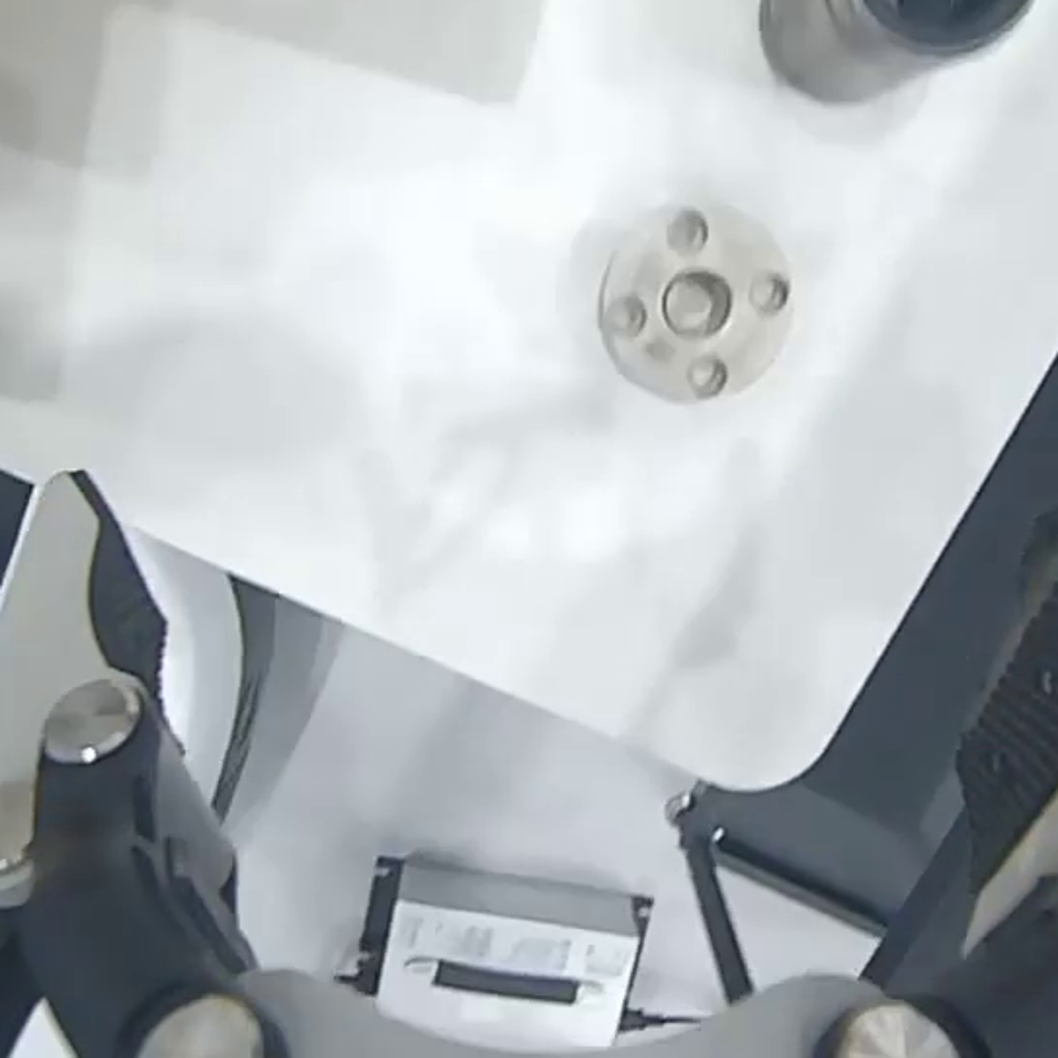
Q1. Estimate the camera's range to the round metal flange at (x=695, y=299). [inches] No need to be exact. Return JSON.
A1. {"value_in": 11}

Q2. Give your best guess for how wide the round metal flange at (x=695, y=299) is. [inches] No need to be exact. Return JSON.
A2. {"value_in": 2}

